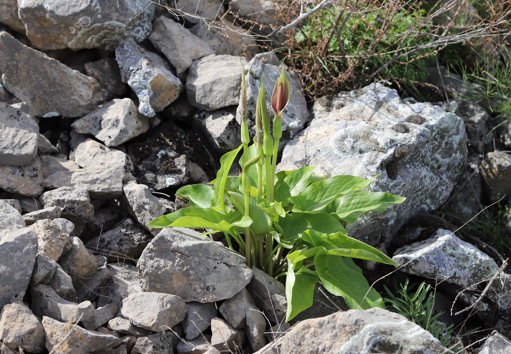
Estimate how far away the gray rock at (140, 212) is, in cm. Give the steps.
Endpoints: (125, 184), (160, 230)
Real size ≈ 41.5 cm
Size in pixels = sqrt((160 - 125)^2 + (230 - 184)^2) = 58 px
Focal length ≈ 400 px
Distance = focal length * real size / size in pixels = 400 * 41.5 / 58 = 286.2 cm
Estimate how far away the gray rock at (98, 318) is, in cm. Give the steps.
Endpoints: (84, 326), (117, 305)
Real size ≈ 22.2 cm
Size in pixels = sqrt((117 - 84)^2 + (326 - 305)^2) = 39 px
Distance = focal length * real size / size in pixels = 400 * 22.2 / 39 = 227.7 cm
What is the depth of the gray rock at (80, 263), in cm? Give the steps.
Endpoints: (70, 236), (95, 272)
Real size ≈ 27.2 cm
Size in pixels = sqrt((95 - 70)^2 + (272 - 236)^2) = 44 px
Distance = focal length * real size / size in pixels = 400 * 27.2 / 44 = 247.3 cm
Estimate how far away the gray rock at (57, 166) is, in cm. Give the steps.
Endpoints: (42, 174), (77, 164)
Real size ≈ 29.5 cm
Size in pixels = sqrt((77 - 42)^2 + (174 - 164)^2) = 36 px
Distance = focal length * real size / size in pixels = 400 * 29.5 / 36 = 327.8 cm
